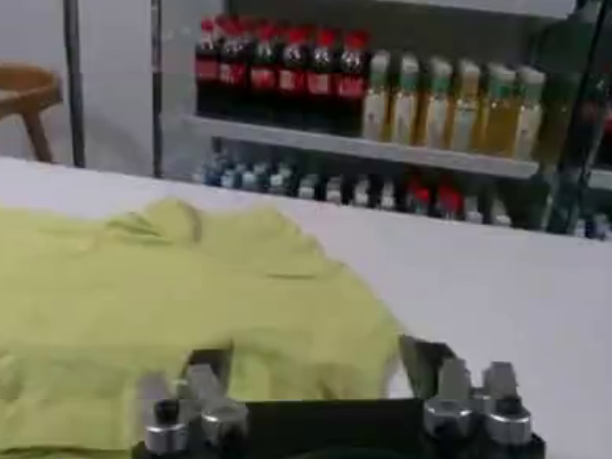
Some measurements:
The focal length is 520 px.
Estimate how far the T-shirt located at 36,326 lies from the point at 98,151 in the physical scene. (in metres)
Answer:
1.87 m
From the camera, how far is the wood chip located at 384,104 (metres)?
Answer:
not in this picture
Please verify whether the lens is less than 0.7 m from the point at 5,290.
Answer:
yep
Guess how far the point at 435,101 is from the lens. (in metres)
Answer:
1.23 m
